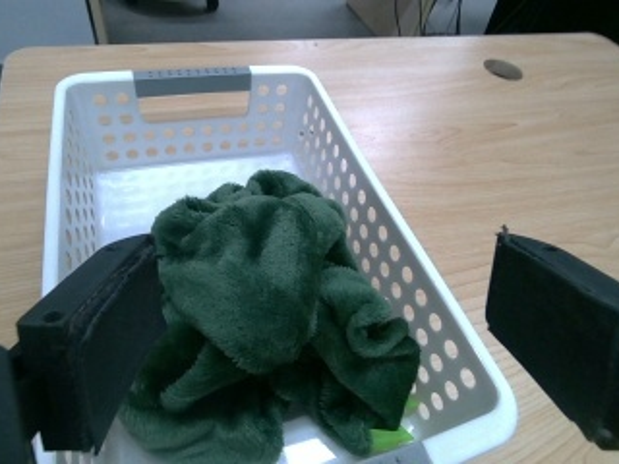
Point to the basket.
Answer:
(182, 82)

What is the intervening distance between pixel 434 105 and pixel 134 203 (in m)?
0.319

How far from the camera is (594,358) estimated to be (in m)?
0.071

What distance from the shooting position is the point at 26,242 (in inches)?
10.13

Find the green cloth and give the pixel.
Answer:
[258,271]

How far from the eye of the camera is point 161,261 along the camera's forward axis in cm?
19.5

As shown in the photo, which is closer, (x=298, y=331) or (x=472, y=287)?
(x=298, y=331)

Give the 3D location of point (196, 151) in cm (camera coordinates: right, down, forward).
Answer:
(-8.8, -6.2, 32.0)

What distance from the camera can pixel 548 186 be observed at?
39.2 centimetres

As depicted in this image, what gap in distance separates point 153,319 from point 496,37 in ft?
2.105

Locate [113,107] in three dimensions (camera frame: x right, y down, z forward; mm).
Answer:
(-132, -84, 272)

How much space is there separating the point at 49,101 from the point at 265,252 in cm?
29.4

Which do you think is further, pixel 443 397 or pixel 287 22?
pixel 287 22

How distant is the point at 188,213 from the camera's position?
0.191 meters

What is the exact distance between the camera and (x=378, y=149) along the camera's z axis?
0.384 m

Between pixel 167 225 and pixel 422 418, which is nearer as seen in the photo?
pixel 167 225

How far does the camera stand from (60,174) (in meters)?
0.203

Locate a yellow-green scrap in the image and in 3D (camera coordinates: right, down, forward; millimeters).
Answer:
(387, 437), at (38, 100, 207)

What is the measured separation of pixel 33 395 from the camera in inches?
2.35

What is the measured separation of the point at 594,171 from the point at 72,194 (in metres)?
0.452
